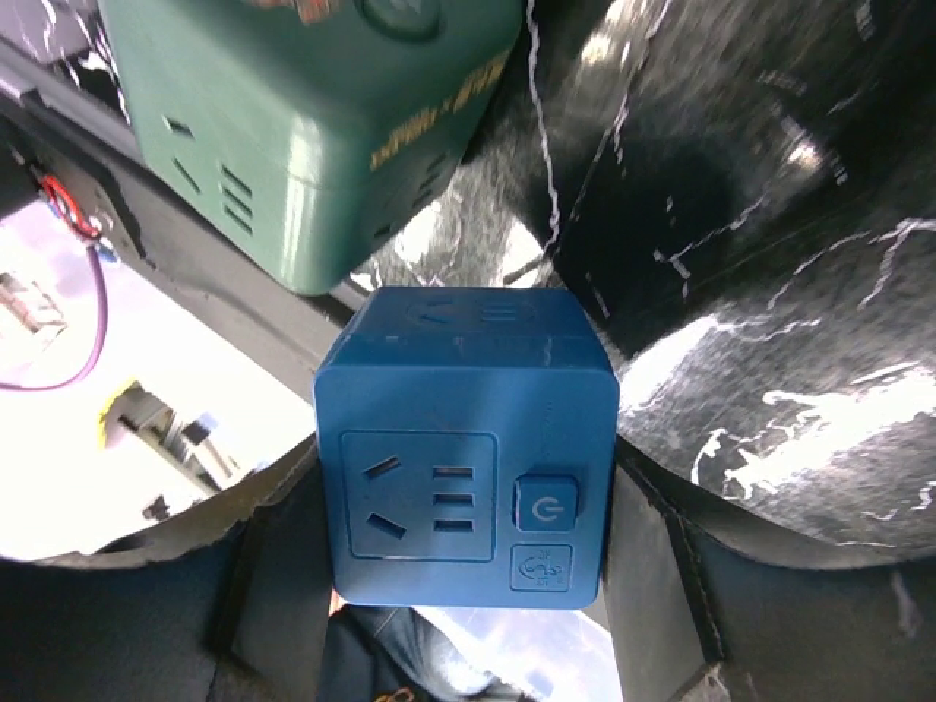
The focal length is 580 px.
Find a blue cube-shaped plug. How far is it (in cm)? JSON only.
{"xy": [465, 401], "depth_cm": 10.5}
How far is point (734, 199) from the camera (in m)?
0.11
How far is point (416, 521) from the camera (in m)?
0.12
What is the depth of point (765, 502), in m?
0.17
